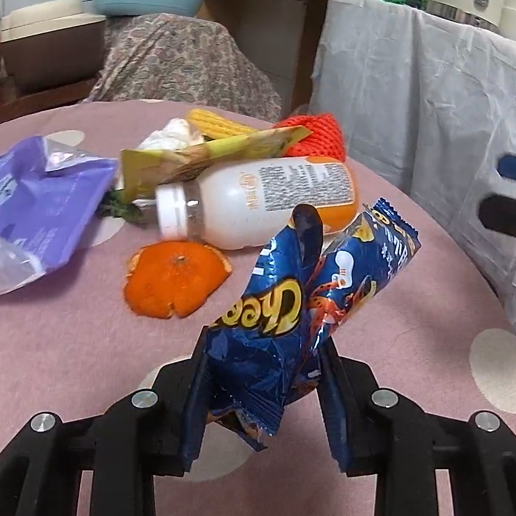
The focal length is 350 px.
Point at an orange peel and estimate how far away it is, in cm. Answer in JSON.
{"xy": [176, 282], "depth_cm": 19.7}
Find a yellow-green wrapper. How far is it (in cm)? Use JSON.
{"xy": [203, 161], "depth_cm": 20.2}
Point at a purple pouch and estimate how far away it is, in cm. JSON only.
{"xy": [22, 212], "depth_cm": 21.5}
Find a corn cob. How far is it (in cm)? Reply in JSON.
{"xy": [220, 123], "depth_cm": 32.1}
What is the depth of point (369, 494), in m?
0.130
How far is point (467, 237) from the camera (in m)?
0.563
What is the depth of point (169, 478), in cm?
12.9
